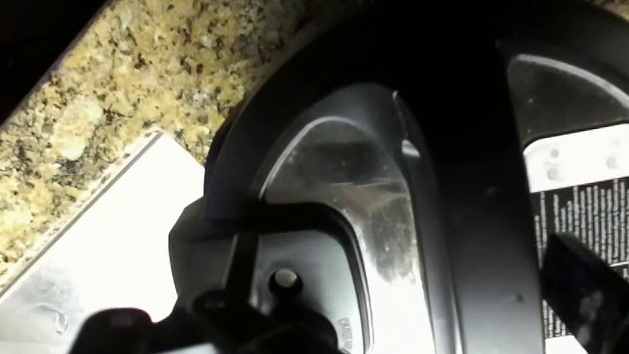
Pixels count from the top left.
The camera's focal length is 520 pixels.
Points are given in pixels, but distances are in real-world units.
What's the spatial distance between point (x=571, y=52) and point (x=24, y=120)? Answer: 16.9 inches.
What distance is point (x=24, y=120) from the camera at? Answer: 17.6 inches.
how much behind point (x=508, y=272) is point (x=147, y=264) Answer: 20.7 inches.
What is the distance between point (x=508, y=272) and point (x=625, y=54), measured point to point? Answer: 3.8 inches.
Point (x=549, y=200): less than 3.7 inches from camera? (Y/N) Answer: N.
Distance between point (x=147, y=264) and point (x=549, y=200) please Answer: 22.8 inches.
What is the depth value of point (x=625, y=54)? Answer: 7.4 inches.
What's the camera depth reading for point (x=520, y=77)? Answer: 7.3 inches.
